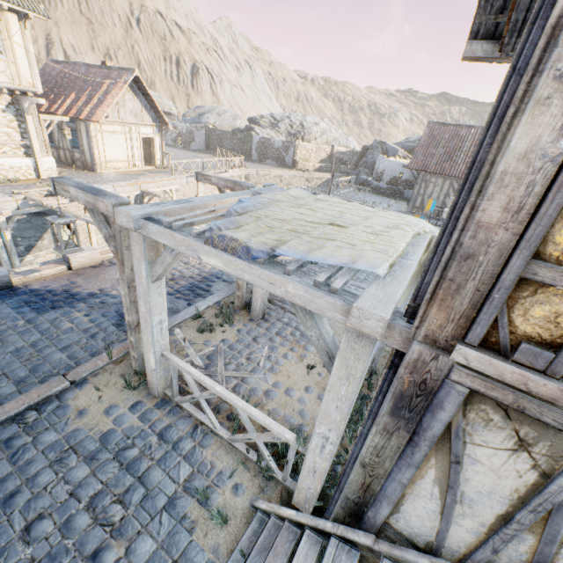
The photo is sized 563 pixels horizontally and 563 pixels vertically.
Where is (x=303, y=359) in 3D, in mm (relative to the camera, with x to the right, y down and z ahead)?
(443, 1599, 5781)

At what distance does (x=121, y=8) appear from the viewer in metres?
58.0

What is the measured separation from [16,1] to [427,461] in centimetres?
2050

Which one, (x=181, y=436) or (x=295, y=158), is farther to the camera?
(x=295, y=158)

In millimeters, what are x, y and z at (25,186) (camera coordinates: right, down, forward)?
(-12162, -4485, 13352)

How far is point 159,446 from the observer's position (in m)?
3.89

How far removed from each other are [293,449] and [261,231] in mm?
2531

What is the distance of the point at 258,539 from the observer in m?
3.00

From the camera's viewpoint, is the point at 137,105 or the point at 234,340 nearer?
the point at 234,340

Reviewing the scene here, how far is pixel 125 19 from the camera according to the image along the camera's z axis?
57156mm

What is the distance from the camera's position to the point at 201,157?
32625mm

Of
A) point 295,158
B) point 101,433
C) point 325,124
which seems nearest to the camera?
point 101,433

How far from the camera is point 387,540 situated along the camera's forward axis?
2.61 metres

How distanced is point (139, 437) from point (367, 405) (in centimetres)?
367

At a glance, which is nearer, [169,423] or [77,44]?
[169,423]

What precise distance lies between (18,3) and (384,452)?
20.2 m

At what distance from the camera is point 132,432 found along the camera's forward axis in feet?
13.1

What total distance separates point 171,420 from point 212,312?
283 centimetres

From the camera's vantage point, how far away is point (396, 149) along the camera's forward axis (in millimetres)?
34406

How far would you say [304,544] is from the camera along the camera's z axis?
2.79 m

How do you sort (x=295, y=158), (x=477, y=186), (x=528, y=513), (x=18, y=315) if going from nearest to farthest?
(x=477, y=186) < (x=528, y=513) < (x=18, y=315) < (x=295, y=158)

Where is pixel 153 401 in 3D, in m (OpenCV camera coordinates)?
(-2.04, 1.91, 4.48)

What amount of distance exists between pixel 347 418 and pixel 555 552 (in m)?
1.47
